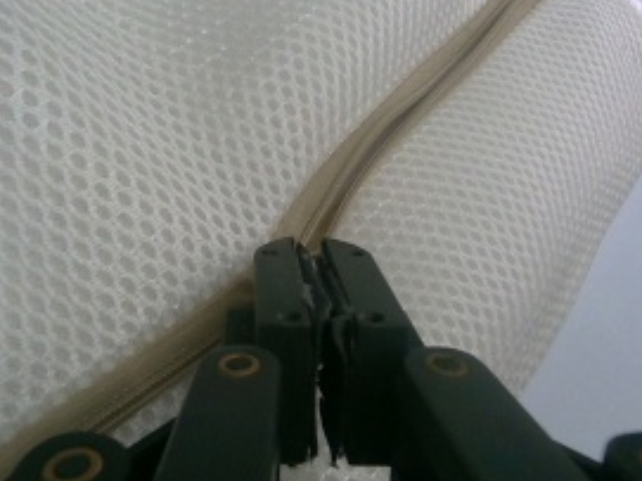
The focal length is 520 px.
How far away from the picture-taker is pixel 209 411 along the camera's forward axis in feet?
0.194

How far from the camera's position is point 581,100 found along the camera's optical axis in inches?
7.18

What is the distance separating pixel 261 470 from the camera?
0.170 feet

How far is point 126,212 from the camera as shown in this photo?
0.091 meters

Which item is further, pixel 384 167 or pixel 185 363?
pixel 384 167

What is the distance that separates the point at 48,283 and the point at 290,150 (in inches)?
2.26

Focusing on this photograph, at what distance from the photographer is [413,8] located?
16.1 centimetres

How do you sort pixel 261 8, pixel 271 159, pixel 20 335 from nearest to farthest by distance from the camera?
pixel 20 335, pixel 271 159, pixel 261 8

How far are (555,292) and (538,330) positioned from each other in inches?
0.57

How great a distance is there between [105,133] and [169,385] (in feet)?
0.162

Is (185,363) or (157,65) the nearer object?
(185,363)

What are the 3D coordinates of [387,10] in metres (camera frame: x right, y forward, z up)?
(0.019, 0.154, 0.067)

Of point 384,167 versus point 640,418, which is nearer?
point 384,167

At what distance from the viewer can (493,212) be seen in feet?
0.428

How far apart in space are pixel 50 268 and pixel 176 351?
2.6 centimetres

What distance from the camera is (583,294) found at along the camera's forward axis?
16.6 cm

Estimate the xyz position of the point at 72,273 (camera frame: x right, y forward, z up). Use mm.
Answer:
(-43, 84, -6)

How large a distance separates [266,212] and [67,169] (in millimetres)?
39

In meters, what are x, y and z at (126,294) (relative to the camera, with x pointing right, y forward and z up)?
(-0.034, 0.086, -0.009)

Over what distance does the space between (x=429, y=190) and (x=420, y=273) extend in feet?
0.075

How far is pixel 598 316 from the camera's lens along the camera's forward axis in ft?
0.547

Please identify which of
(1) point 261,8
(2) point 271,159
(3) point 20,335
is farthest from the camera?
(1) point 261,8

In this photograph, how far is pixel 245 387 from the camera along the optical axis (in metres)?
0.063
